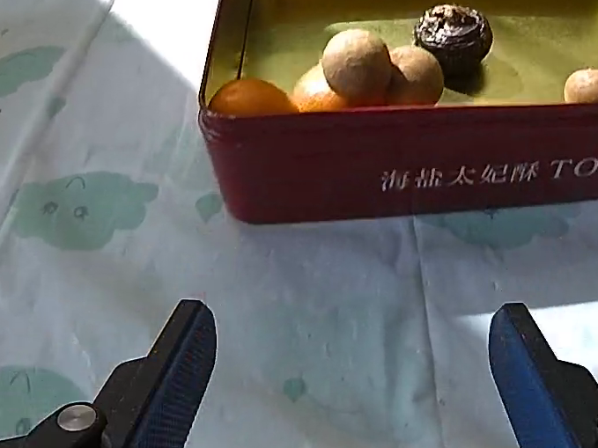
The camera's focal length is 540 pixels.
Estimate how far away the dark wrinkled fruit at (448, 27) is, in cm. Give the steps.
True size ≈ 3.5 cm
Edges: (431, 7), (479, 64)
Size in the image = √((479 - 431)² + (64 - 7)²) = 75 px
Distance from the camera = focal length × true size / size in the image = 540 × 3.5 / 75 = 25.2 cm
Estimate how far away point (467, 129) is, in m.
0.17
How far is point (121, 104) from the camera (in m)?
0.25
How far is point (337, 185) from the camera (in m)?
0.18
